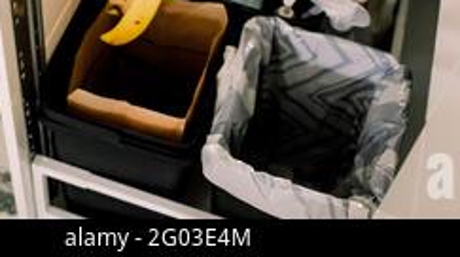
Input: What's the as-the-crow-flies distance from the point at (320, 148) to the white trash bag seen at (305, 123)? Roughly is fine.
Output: It comes to 4cm.
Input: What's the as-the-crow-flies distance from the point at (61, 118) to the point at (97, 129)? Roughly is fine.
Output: It comes to 5cm.
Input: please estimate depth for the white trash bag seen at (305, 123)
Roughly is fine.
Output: 185cm or so.
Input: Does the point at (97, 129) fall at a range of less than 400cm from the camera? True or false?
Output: true
